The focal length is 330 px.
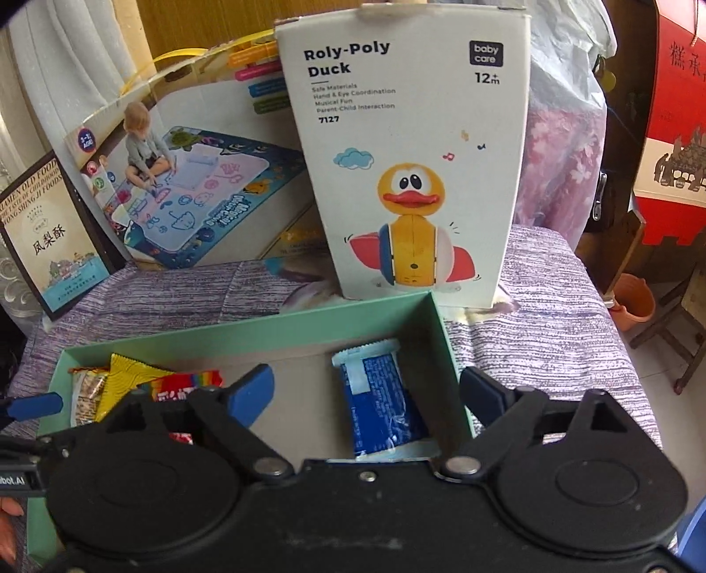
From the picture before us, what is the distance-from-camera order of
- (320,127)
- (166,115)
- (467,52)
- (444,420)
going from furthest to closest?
(166,115), (444,420), (320,127), (467,52)

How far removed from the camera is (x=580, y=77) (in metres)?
0.252

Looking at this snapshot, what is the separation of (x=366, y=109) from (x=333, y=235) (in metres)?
0.103

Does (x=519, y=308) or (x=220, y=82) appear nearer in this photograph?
(x=220, y=82)

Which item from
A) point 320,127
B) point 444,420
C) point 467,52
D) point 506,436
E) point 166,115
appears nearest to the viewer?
point 506,436

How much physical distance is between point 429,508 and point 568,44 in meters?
0.432

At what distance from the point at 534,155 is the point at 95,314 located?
0.594 m

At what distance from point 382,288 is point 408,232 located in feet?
0.221

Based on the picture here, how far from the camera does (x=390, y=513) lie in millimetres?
45

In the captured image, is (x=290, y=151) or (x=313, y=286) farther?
(x=313, y=286)

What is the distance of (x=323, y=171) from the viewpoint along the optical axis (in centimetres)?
20.3

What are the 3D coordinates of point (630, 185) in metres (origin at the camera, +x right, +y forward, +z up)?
(0.498, 0.444, 0.199)

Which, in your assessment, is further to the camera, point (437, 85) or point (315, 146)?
point (315, 146)

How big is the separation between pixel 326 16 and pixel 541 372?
280 millimetres

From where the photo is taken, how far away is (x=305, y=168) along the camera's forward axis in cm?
27.5

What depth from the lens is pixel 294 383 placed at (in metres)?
0.244

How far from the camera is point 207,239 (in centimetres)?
34.0

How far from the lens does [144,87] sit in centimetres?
20.6

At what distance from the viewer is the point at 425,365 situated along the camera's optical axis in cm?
23.8

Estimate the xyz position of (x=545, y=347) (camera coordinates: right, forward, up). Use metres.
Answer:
(0.152, 0.245, -0.048)

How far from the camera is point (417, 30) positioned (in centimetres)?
12.1

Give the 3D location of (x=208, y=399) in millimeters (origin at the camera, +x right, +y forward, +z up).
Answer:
(-45, 82, -31)

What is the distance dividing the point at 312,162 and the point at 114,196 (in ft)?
0.913
